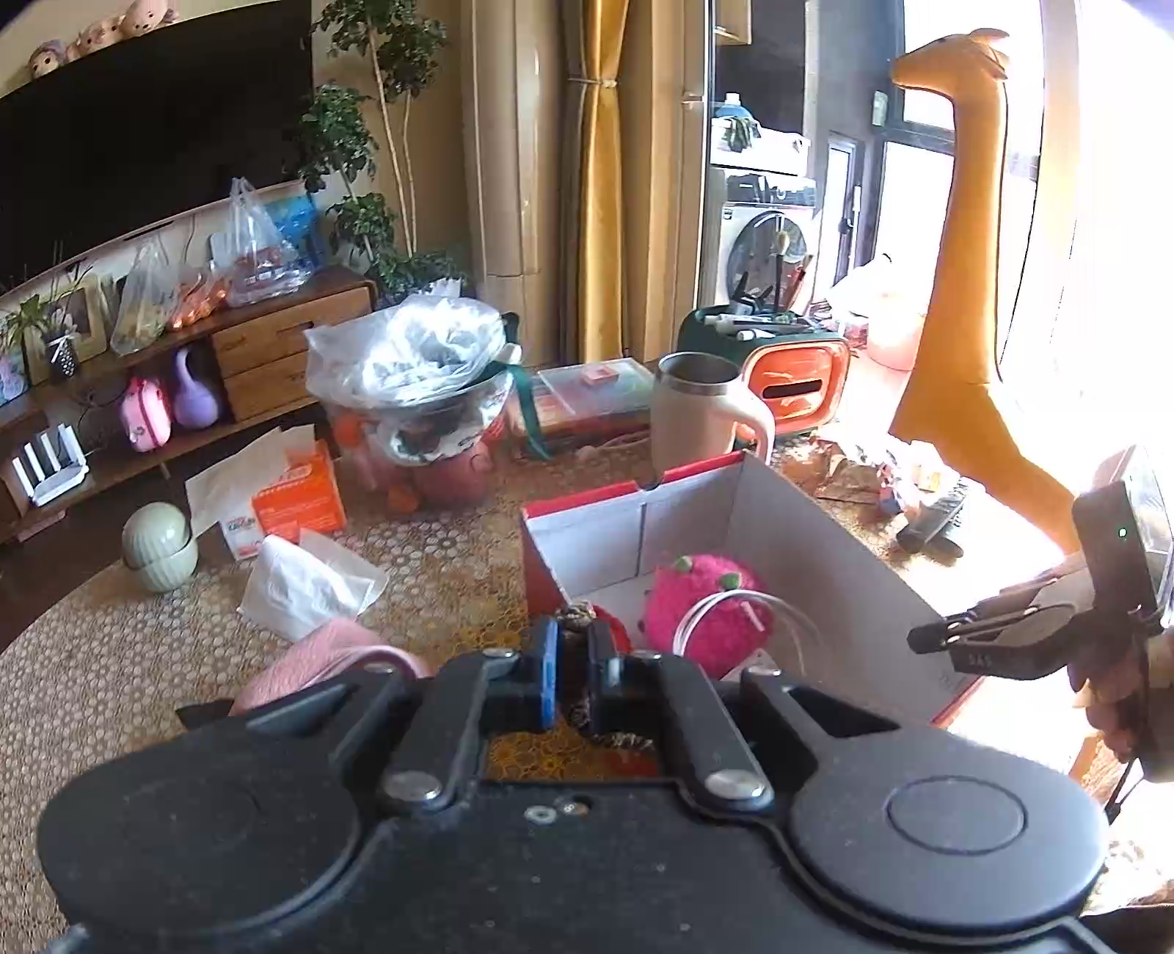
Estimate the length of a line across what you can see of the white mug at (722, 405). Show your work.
Physical size ≈ 11.1 cm
Edges: (651, 415), (761, 401)
Size in pixels = sqrt((761 - 651)^2 + (415 - 401)^2) = 111 px
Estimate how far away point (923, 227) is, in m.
2.079
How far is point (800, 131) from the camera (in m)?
1.703
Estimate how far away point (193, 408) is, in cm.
128.2
